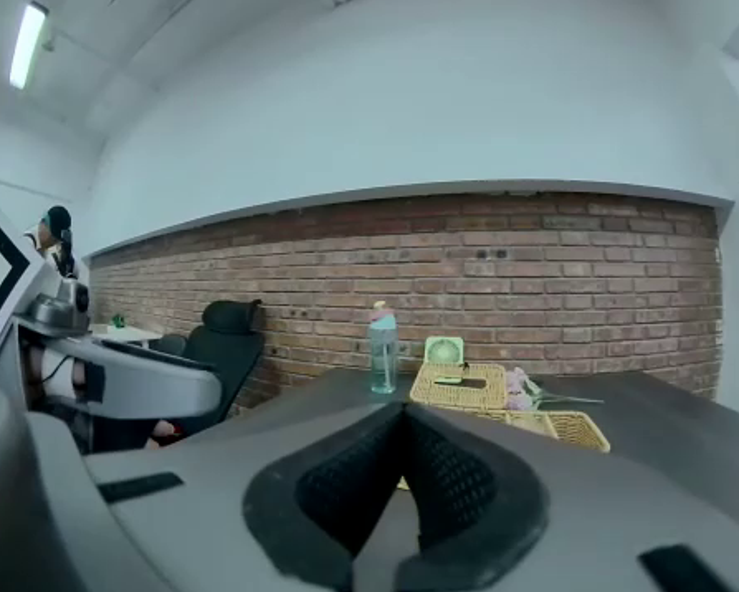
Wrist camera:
Question: Give me the range from the camera to the point at (610, 252). Give it in inches.
Answer: 25.7 in

Question: What's the length of the vector from the point at (635, 316) to the point at (265, 305) (inches)?
Answer: 61.9 in

Question: What's the length of the vector from the point at (424, 186) to the point at (417, 392) (inches)?
Answer: 26.5 in

Question: What's the distance between the point at (610, 252) and the point at (222, 133) (inches)?
Answer: 77.1 in

Question: Need depth of the point at (424, 186) from the camera. Give it in inches.
Answer: 31.5 in

Question: Depth-wise, which is further back, the point at (417, 392) or the point at (265, 305)?
Answer: the point at (265, 305)

